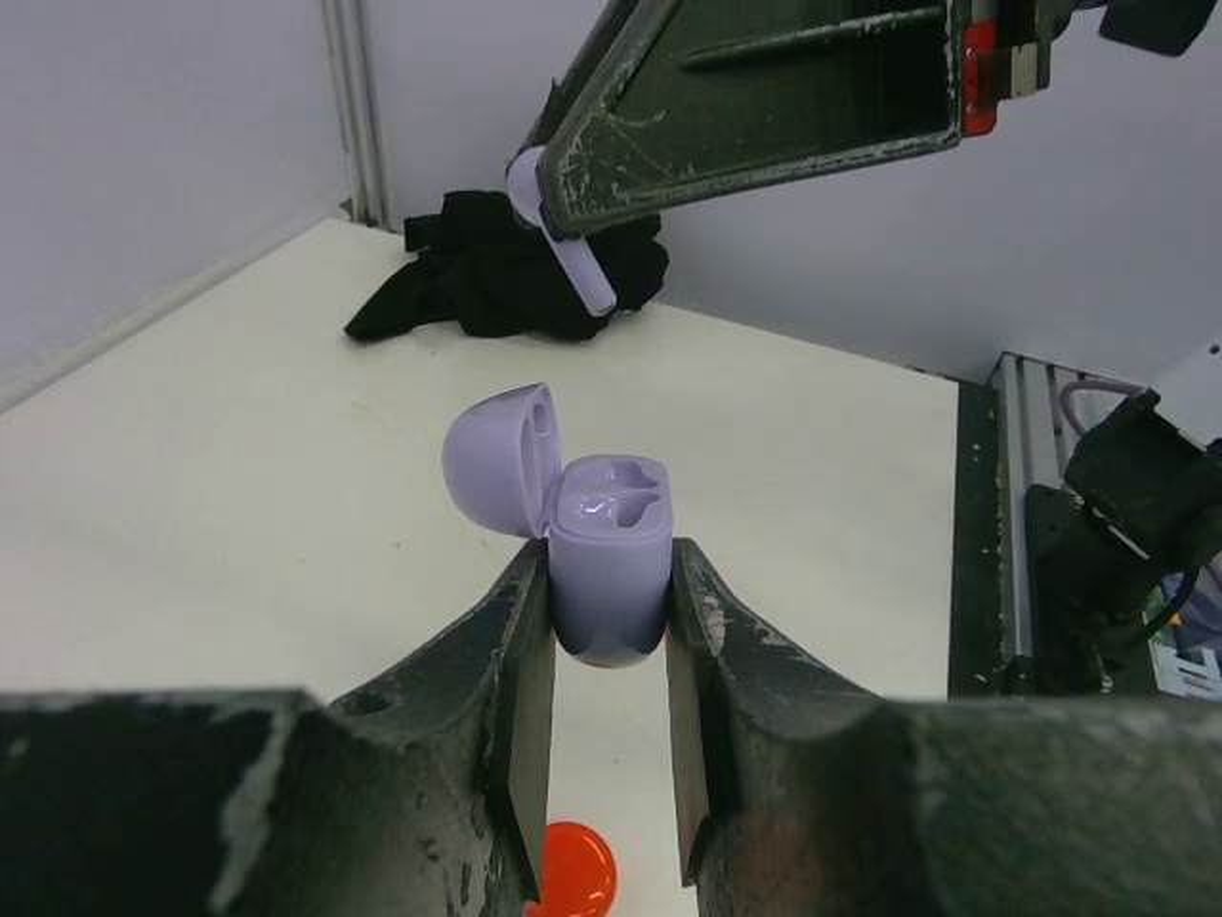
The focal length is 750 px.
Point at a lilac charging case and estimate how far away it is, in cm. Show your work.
Pixel: (604, 514)
Endpoints: (495, 398), (663, 623)
Size in pixels = sqrt((663 - 495)**2 + (623 - 398)**2) = 281 px
True size ~ 4.6 cm
Distance = focal length * true size / size in pixels = 750 * 4.6 / 281 = 12.3 cm
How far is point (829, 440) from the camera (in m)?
0.624
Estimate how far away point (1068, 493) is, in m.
0.577
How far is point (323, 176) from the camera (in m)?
0.832
